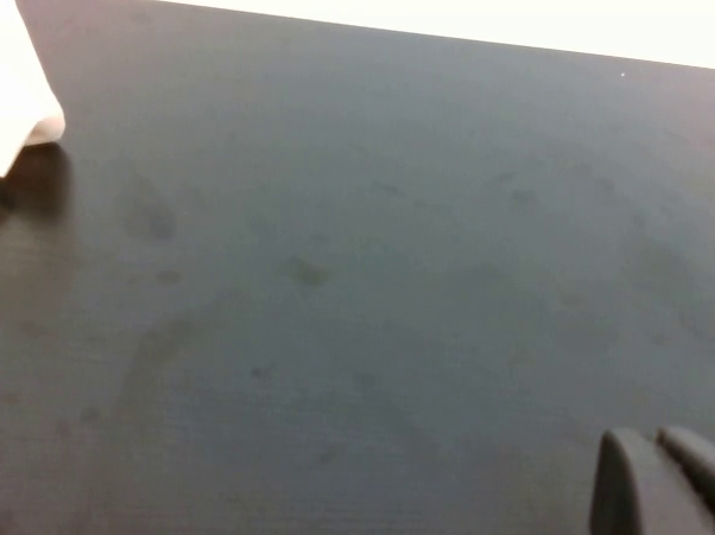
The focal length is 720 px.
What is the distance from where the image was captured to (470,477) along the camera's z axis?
275 millimetres

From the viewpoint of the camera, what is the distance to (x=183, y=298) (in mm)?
316

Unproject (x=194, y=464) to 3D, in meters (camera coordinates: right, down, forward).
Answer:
(-0.059, 0.071, 0.258)

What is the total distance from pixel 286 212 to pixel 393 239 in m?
0.057

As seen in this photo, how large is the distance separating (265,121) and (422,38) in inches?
7.78

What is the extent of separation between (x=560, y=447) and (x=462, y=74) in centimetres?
32.4

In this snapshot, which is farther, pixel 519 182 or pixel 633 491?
pixel 519 182

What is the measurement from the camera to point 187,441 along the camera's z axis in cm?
26.5

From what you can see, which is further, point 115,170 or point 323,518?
point 115,170

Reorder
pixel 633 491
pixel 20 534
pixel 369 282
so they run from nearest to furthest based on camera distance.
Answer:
pixel 633 491 → pixel 20 534 → pixel 369 282

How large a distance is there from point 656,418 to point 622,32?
1.366 feet

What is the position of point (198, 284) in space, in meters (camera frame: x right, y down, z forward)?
(-0.071, 0.008, 0.324)

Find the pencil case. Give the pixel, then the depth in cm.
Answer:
(14, 101), 35.4 cm

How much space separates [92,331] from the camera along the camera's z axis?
29.4 centimetres

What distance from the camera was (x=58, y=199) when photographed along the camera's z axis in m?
0.351

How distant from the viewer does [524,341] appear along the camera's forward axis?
1.089 ft

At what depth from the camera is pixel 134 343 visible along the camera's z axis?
29.3 centimetres

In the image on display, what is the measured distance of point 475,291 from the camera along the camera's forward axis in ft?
1.155
